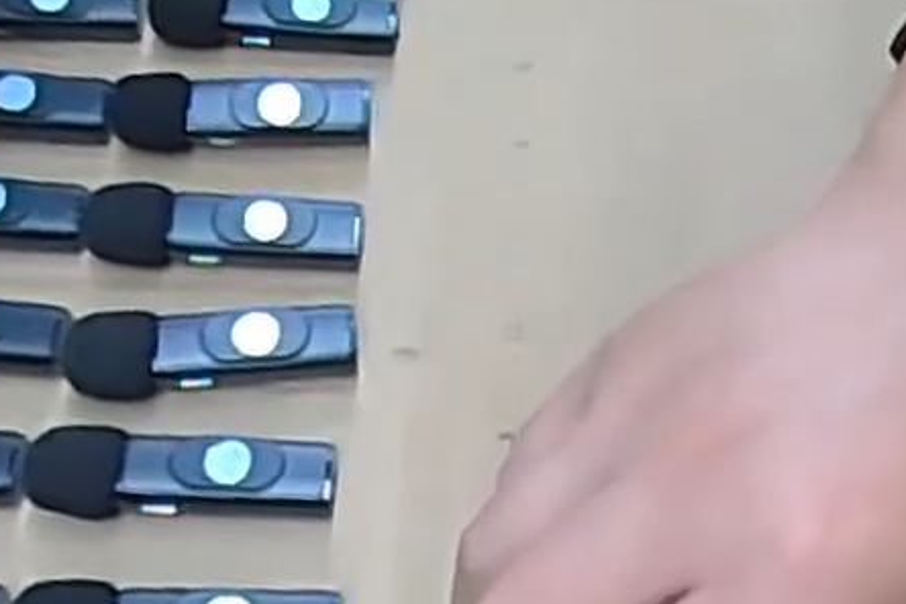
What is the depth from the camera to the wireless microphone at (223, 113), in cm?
35.6
